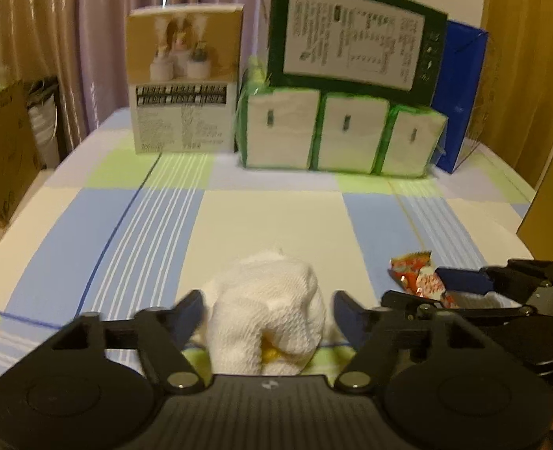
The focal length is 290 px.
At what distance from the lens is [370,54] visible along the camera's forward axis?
0.859 ft

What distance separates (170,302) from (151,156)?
22.1 cm

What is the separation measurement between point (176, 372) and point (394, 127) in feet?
1.093

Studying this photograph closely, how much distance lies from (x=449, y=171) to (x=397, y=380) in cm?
42.1

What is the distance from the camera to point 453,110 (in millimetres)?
342

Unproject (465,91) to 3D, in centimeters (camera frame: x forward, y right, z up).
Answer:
(31.6, 26.4, 18.4)

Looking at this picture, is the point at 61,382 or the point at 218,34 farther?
the point at 218,34

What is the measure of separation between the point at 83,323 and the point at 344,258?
0.201 metres

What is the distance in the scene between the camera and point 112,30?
0.924 m

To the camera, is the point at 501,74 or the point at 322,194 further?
the point at 501,74

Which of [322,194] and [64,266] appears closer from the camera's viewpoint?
[64,266]

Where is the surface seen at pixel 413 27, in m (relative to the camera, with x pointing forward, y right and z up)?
(0.240, 0.150, 0.213)

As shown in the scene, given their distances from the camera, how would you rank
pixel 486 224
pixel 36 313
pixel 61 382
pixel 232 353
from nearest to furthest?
pixel 61 382
pixel 232 353
pixel 36 313
pixel 486 224

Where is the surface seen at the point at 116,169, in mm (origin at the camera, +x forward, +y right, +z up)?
(311, -190, 66)

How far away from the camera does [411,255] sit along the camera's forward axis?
9.12 inches

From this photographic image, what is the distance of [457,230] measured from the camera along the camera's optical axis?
283 millimetres

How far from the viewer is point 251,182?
31.4cm

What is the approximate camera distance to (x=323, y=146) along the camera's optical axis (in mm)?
324

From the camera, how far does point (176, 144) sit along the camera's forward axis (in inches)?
13.40

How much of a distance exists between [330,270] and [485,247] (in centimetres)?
19.2

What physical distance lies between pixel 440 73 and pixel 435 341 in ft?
1.322

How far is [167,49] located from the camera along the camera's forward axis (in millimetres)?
264

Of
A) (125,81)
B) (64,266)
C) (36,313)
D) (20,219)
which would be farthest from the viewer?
(125,81)
